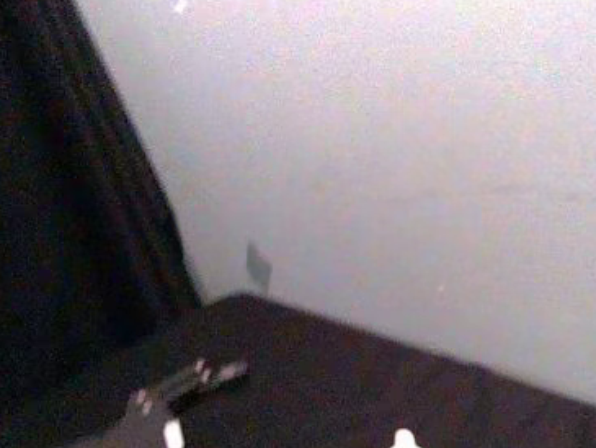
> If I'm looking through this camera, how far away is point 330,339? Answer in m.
0.705 m
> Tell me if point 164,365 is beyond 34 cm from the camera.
yes
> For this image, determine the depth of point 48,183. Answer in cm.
95.2 cm
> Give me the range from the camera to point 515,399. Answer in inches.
19.9 in
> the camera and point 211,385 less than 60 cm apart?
yes
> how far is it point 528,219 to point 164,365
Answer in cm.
49.1 cm
